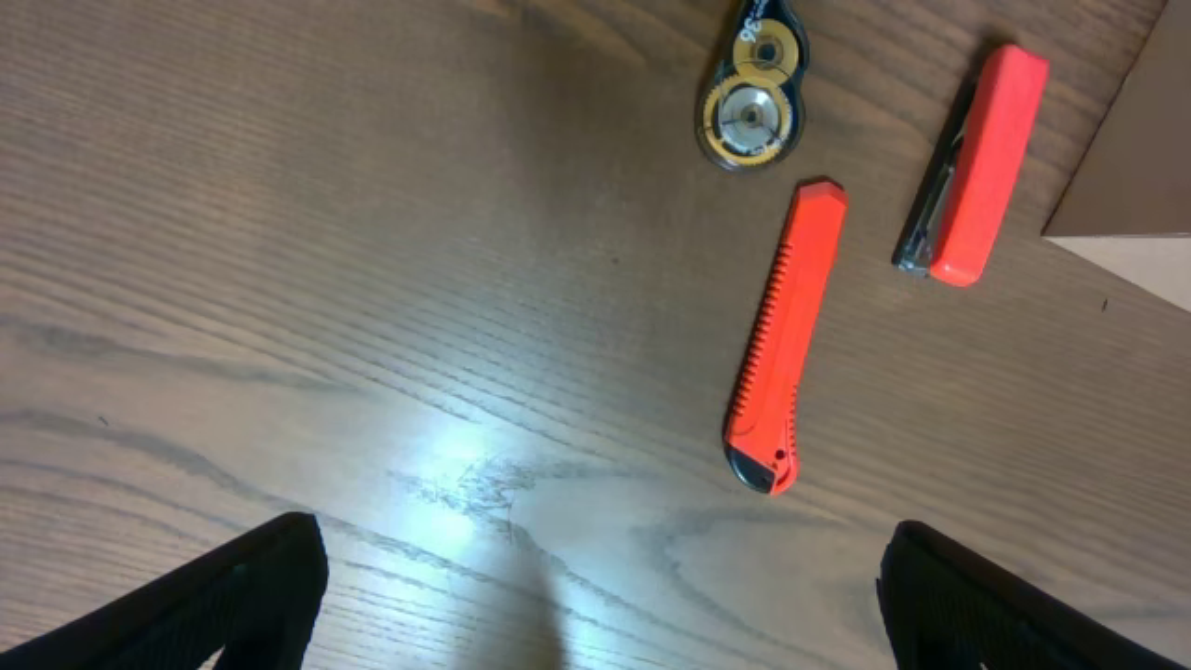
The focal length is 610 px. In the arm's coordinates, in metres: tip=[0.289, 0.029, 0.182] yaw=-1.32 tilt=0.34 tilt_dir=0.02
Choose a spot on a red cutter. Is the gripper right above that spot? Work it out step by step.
Red cutter: pixel (758, 436)
Spot straight below the gripper: (563, 356)
Offset right in the image ≈ 0.091 m
Offset up in the image ≈ -0.036 m
Image right, in the arm's axes = (cos(yaw), sin(yaw)) = (cos(-1.32), sin(-1.32)) = (0.248, -0.969)
Image up, in the arm's axes = (-sin(yaw), cos(yaw)) = (0.969, 0.248)
Move = offset right · image right + offset up · image up = 0.091 · (0.248, -0.969) + (-0.036) · (0.969, 0.248) = (-0.012, -0.097) m
Target = tip + move = (0.289, 0.029) + (-0.012, -0.097) = (0.277, -0.068) m
Length of the move = √((-0.012)² + (-0.097)²) = 0.098 m
Lined up (within 0.02 m)? 0.098 ≥ 0.02, so no
